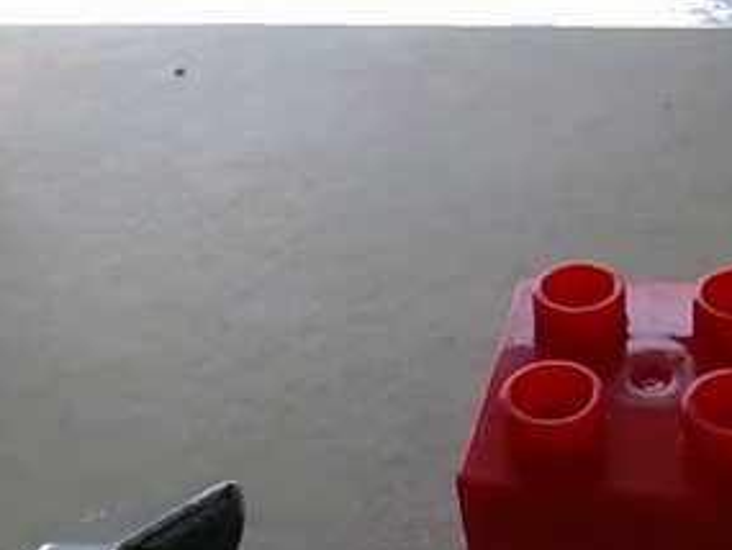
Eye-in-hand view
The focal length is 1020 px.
Calculate the distance from point [553, 433] to point [358, 147]. In centimetres, please.

13.8

Does the gap between the lens and point [553, 433] exceed 5 cm?

Yes

Depth estimate for point [612, 376], please. In centimetres, please.

9.7

Which is at less depth: point [127, 78] or point [633, 289]?

point [633, 289]

What's the distance between point [612, 376] and point [702, 355] in centimetres?

0.9

How far off is point [358, 147] from whoever took this picture in centimetres?

21.8

